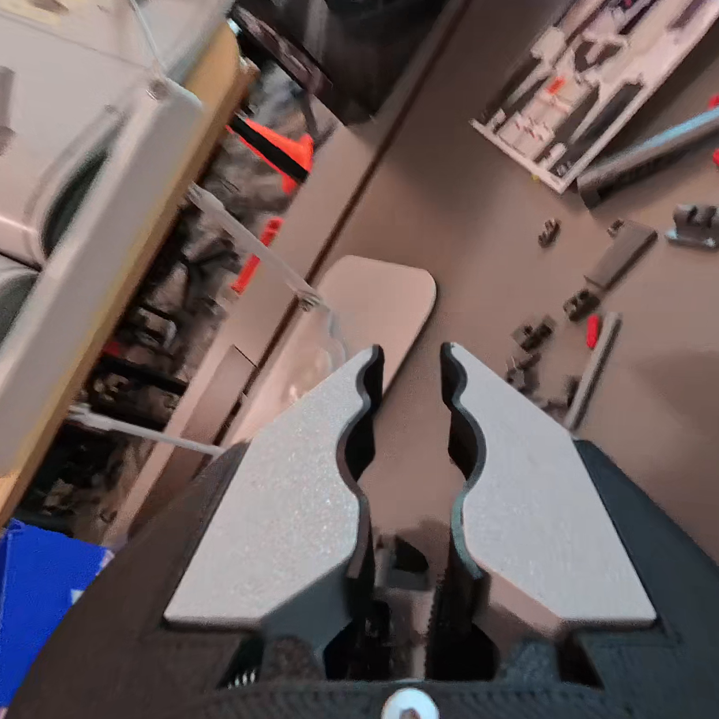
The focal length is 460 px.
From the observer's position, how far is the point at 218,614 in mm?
63

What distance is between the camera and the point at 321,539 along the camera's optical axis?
0.07 meters

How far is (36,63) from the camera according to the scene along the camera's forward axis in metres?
0.27

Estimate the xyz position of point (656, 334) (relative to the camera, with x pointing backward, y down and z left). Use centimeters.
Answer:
(-18.1, -1.0, -12.6)

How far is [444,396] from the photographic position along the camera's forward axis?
127 millimetres

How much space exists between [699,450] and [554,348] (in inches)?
3.20

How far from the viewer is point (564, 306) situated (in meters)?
0.22

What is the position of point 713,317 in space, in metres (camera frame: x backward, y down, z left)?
(-0.166, -0.016, -0.139)

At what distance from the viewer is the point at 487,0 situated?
1.463 ft

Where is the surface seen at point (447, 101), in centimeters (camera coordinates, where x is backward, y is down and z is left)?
(-41.9, -22.0, -8.3)

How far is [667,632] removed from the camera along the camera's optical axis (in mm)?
53

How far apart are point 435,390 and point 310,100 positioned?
418.3 cm

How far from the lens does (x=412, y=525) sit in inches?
9.33

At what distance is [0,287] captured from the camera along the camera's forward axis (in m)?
0.23
